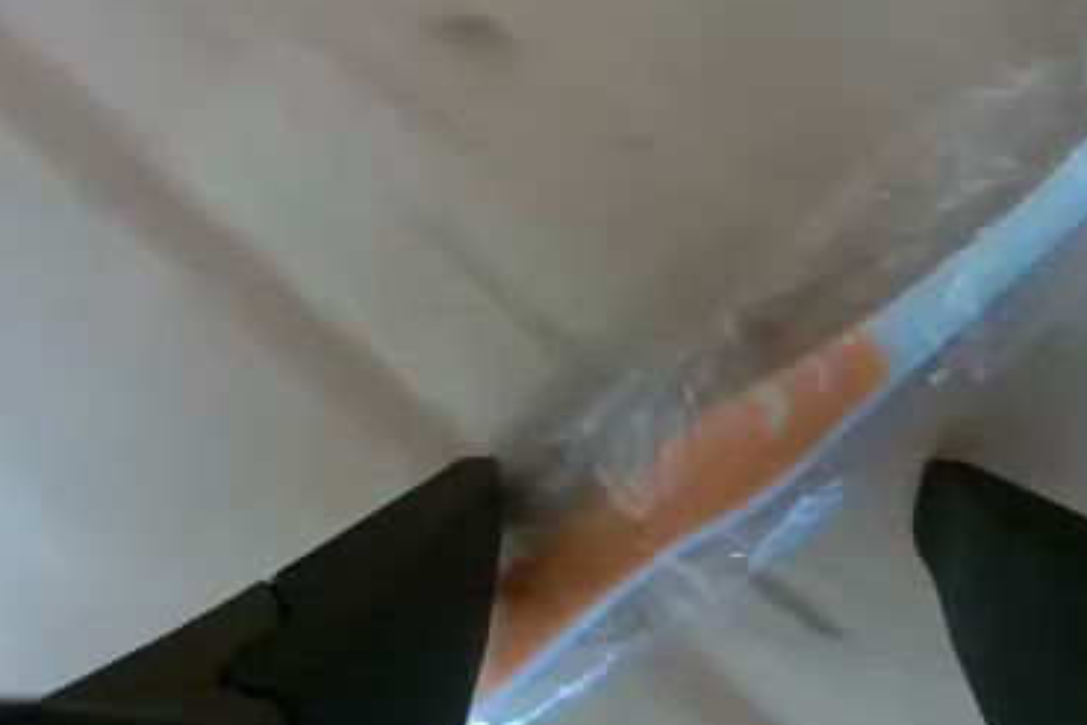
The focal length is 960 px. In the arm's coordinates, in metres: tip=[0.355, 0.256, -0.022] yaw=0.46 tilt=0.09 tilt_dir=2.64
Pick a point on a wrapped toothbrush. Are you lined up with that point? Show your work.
Wrapped toothbrush: pixel (894, 363)
Where the gripper would land: (748, 507)
Gap right in the image ≈ 0.015 m
Gap up in the image ≈ 0.018 m
Image right, in the arm's axes = (cos(yaw), sin(yaw)) = (cos(0.46), sin(0.46)) = (0.896, 0.444)
Image up, in the arm's axes = (-sin(yaw), cos(yaw)) = (-0.444, 0.896)
Move = gap right × image right + gap up × image up = 0.015 × (0.896, 0.444) + 0.018 × (-0.444, 0.896) = (0.005, 0.023) m
Target = tip + move = (0.355, 0.256) + (0.005, 0.023) = (0.360, 0.279) m
Distance to move = √(0.005² + 0.023²) = 0.024 m
Lined up (within 0.02 m)? 0.024 ≥ 0.02, so no
